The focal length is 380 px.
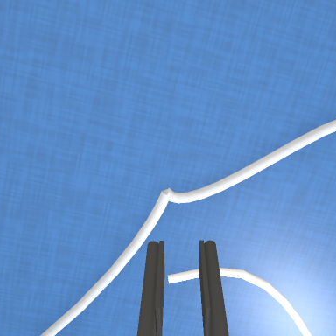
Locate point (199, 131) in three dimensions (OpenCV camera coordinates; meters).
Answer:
(0.017, -0.021, 0.213)

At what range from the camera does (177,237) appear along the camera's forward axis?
0.757 feet

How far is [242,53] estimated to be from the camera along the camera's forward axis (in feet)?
0.667

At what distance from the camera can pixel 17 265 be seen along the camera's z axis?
0.230 meters

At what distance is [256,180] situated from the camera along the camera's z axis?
224 millimetres

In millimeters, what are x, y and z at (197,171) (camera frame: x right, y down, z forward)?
(17, 2, 220)

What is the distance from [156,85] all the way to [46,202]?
91 mm

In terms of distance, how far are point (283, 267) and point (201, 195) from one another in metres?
0.075

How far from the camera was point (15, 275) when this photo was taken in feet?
0.759

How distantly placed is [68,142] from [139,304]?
0.111 metres

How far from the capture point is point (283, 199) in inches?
8.98

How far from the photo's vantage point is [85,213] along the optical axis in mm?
223

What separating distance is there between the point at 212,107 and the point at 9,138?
11.1cm

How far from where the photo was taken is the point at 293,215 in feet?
0.759

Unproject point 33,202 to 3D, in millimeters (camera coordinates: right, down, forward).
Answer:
(-76, 20, 219)

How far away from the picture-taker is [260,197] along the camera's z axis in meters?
0.227
